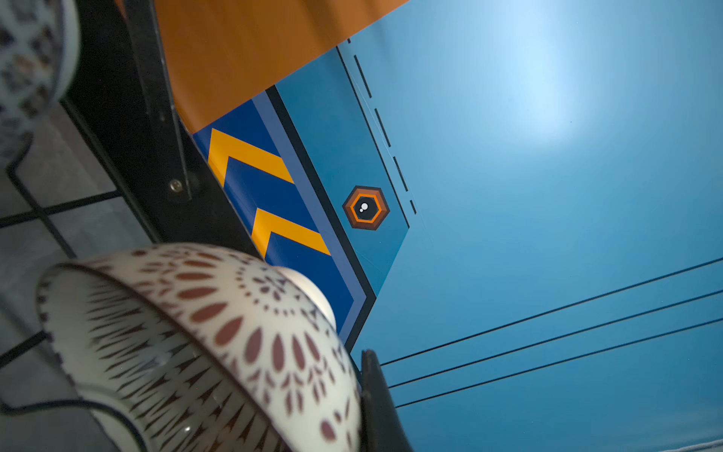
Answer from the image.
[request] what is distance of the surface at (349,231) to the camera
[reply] 10.8 in
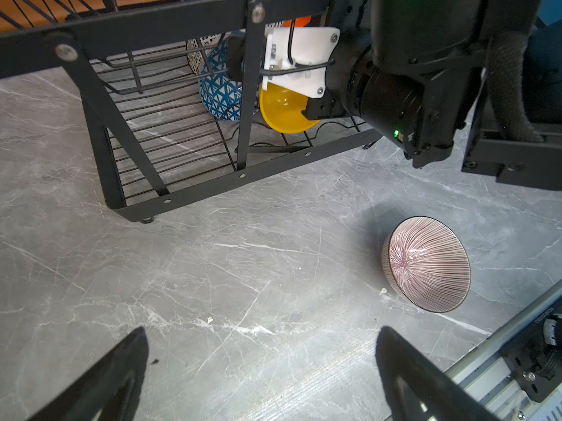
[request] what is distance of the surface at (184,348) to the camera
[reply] 11.1 in
